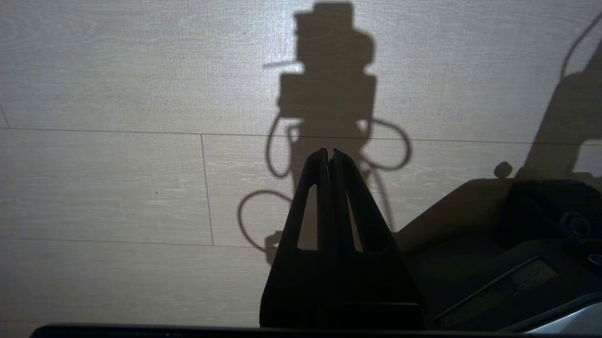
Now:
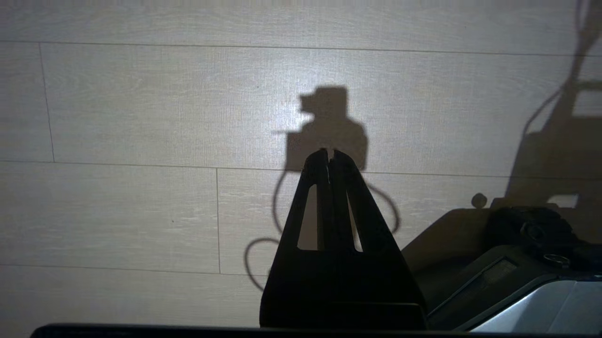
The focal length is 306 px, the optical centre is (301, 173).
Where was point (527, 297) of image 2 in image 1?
[572, 315]
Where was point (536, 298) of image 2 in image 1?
[582, 317]
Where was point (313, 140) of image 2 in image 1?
[313, 99]
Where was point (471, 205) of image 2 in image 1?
[493, 175]
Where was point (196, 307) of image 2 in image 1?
[191, 277]
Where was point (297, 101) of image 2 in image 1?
[295, 52]
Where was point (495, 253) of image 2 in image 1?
[527, 249]
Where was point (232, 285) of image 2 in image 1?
[227, 256]
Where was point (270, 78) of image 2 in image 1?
[259, 21]
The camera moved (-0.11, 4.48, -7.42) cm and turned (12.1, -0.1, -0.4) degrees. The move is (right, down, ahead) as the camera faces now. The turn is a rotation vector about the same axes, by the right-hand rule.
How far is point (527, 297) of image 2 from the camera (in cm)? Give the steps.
Same point in image 1: (572, 315)
Lens distortion: small
With the camera's turn undone = (572, 315) rotated by (-12.1, 0.1, 0.4) degrees = (609, 406)
Disparity in y = 406 - 297 = 109 px
Pixels from centre = 406 - 173 = 233 px
Depth = (focal length * move down - pixels from centre * move ahead) / disparity = (306 * 4.48 - 233 * (-7.42)) / 109 = (1370.88 - (-1728.86)) / 109 = 3099.74 / 109 = 28.4 cm
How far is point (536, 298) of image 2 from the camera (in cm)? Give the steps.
Same point in image 1: (582, 317)
Lens distortion: small
With the camera's turn undone = (582, 317) rotated by (-12.1, 0.1, 0.4) degrees = (621, 409)
Disparity in y = 409 - 298 = 111 px
Pixels from centre = 409 - 173 = 236 px
Depth = (focal length * move down - pixels from centre * move ahead) / disparity = (306 * 4.48 - 236 * (-7.42)) / 111 = (1370.88 - (-1751.12)) / 111 = 3122 / 111 = 28.1 cm
